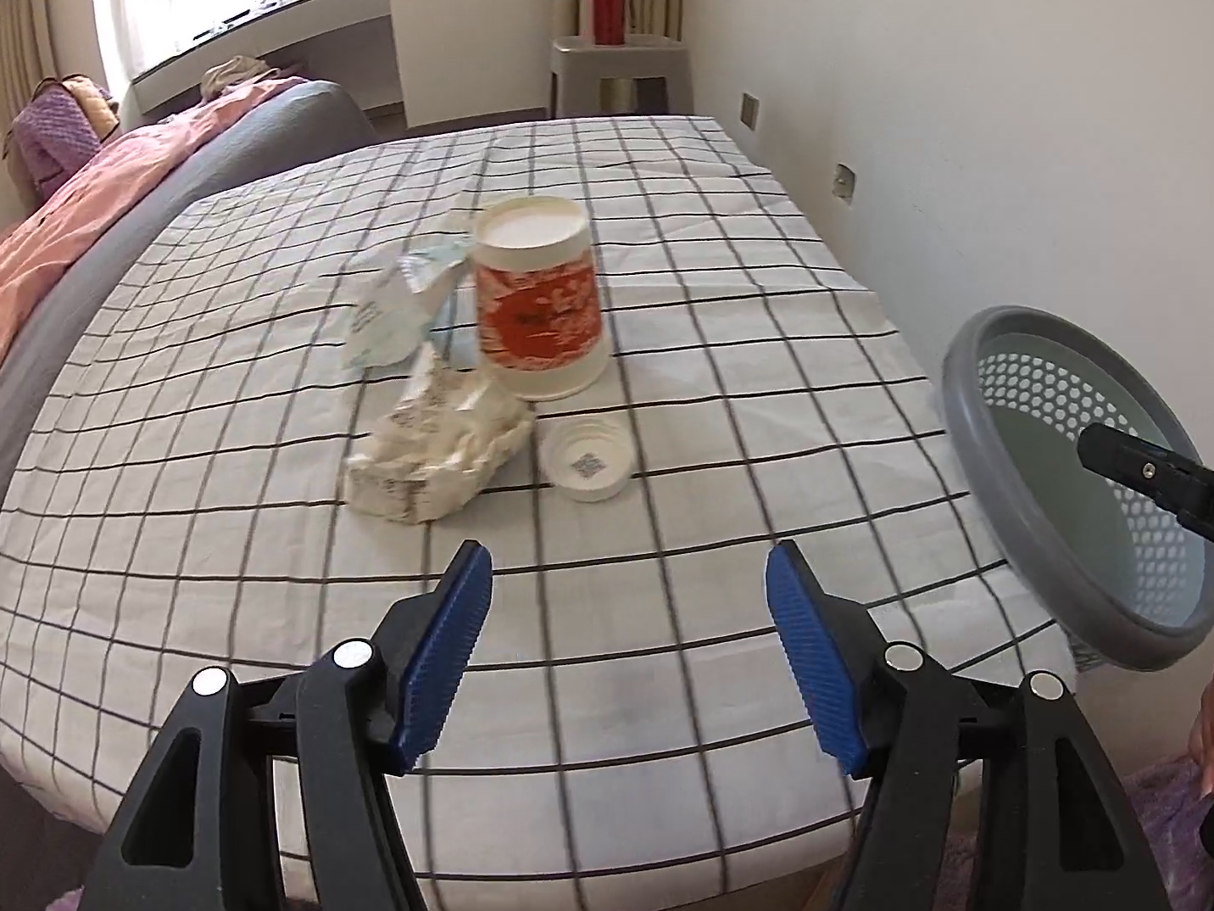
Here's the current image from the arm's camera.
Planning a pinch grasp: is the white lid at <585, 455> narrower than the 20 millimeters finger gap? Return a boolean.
False
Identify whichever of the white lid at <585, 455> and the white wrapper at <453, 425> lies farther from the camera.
The white lid.
